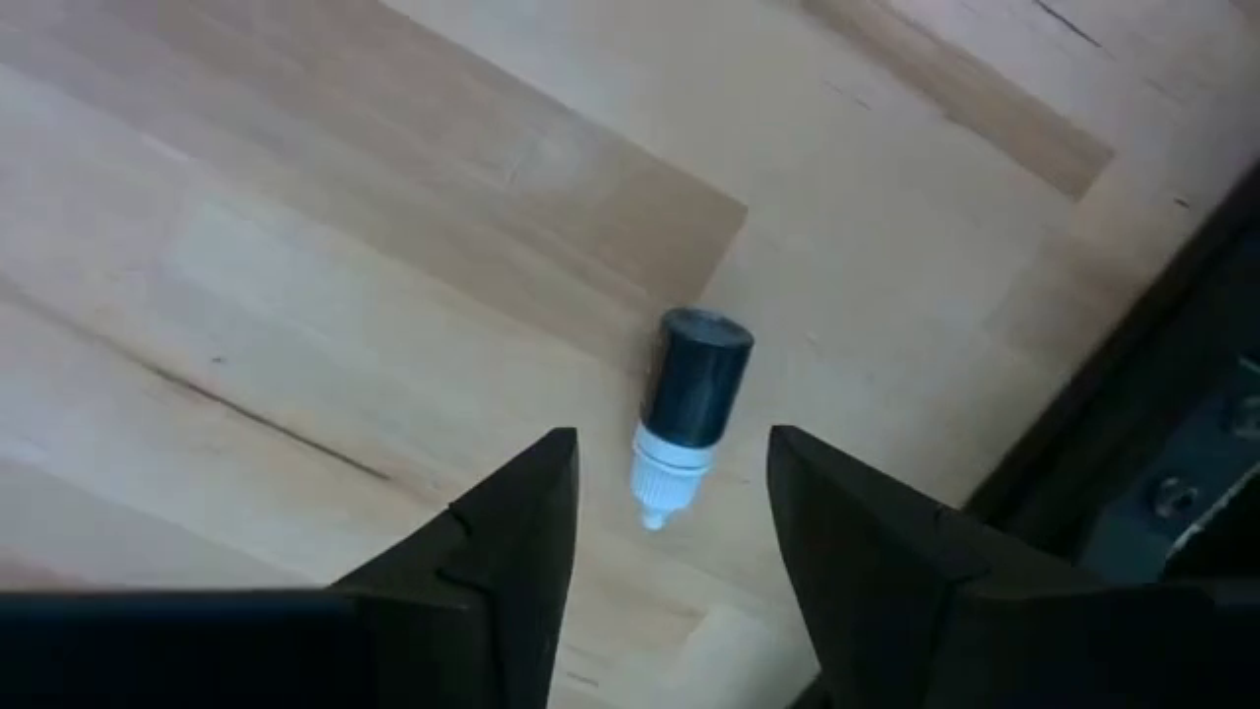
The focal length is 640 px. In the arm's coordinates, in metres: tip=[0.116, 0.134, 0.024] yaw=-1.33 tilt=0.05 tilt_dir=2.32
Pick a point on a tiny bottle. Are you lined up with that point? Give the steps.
Tiny bottle: pixel (684, 412)
Going straight down, the gripper lands at: (685, 408)
Gap right in the picture ≈ 0.000 m
Gap up in the picture ≈ -0.001 m
Picture right, in the arm's axes = (cos(yaw), sin(yaw)) = (cos(-1.33), sin(-1.33)) = (0.238, -0.971)
Picture up, in the arm's axes = (-sin(yaw), cos(yaw)) = (0.971, 0.238)
Move = gap right × picture right + gap up × picture up = 0.000 × (0.238, -0.971) + (-0.001) × (0.971, 0.238) = (-0.001, 0.000) m
Goal = tip + move = (0.116, 0.134) + (-0.001, 0.000) = (0.115, 0.134) m
Length of the move = √((-0.001)² + 0.000²) = 0.001 m
Lined up (within 0.02 m)? 0.001 < 0.02, so yes
